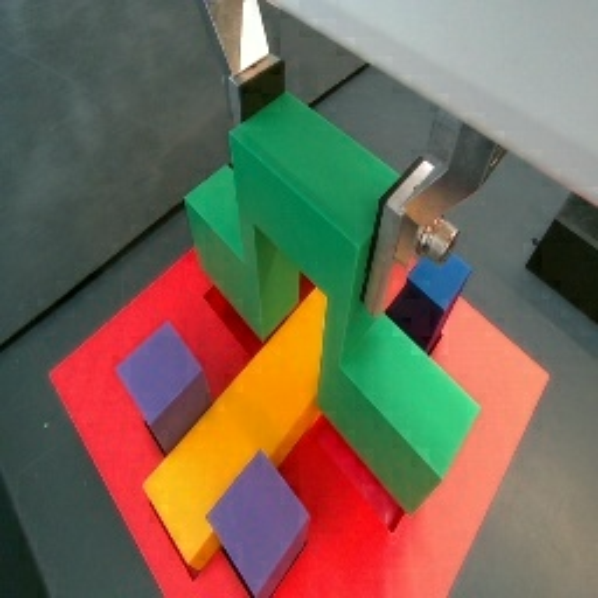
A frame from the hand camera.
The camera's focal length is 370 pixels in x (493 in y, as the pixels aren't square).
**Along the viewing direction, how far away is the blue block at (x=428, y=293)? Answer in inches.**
7.7 in.

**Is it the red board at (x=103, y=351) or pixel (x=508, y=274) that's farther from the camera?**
Pixel (x=508, y=274).

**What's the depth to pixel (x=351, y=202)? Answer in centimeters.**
12.2 cm.

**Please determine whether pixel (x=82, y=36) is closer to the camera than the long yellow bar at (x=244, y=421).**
No.

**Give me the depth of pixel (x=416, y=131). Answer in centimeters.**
43.4 cm.

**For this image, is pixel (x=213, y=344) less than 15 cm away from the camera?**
No.

